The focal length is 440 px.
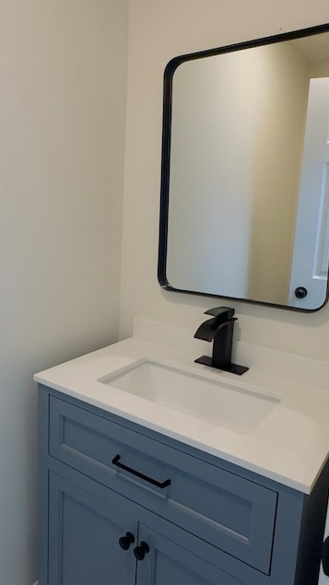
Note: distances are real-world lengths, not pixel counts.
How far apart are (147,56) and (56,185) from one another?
0.58m

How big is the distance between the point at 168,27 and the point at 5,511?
5.39 feet

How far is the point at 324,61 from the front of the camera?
46.6 inches

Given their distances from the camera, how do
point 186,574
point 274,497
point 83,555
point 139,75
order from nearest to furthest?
1. point 274,497
2. point 186,574
3. point 83,555
4. point 139,75

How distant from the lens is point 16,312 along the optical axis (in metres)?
1.31

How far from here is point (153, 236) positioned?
5.20ft

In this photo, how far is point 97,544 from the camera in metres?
1.26

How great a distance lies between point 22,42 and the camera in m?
1.18

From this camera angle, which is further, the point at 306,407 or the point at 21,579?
the point at 21,579

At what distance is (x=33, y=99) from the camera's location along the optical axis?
124 centimetres

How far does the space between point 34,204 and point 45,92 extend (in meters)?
0.33

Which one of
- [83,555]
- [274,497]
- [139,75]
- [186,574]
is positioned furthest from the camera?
[139,75]

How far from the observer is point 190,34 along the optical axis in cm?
140

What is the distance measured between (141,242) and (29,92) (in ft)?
2.07

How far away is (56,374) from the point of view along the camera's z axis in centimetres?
129

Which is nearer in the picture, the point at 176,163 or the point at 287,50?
the point at 287,50

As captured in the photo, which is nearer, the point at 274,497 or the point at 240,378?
the point at 274,497

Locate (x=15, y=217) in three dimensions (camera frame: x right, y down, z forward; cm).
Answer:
(-43, -22, 125)

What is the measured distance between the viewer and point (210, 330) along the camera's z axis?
135 centimetres

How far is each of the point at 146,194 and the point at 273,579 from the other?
1168 millimetres

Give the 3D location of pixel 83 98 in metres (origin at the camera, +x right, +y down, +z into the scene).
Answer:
(-0.26, -0.63, 1.40)

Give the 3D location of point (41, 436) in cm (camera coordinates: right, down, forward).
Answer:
(-37, 43, 133)

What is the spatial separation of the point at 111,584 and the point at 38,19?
1.58 m
